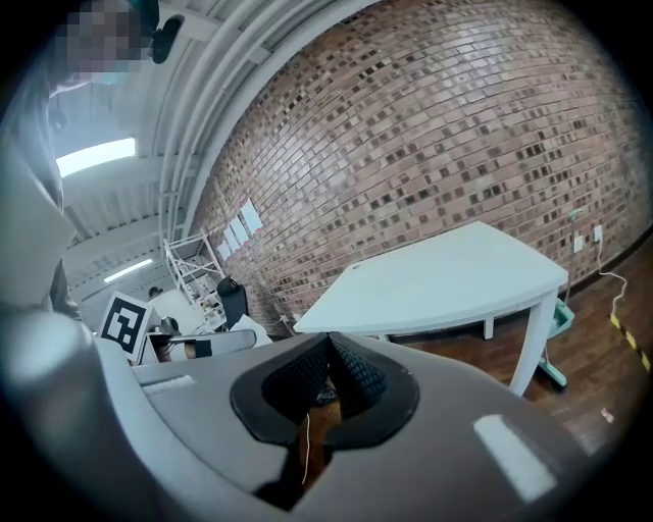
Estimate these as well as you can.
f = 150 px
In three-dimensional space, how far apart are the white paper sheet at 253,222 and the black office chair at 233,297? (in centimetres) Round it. 74 centimetres
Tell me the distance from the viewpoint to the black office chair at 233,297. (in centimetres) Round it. 131 centimetres
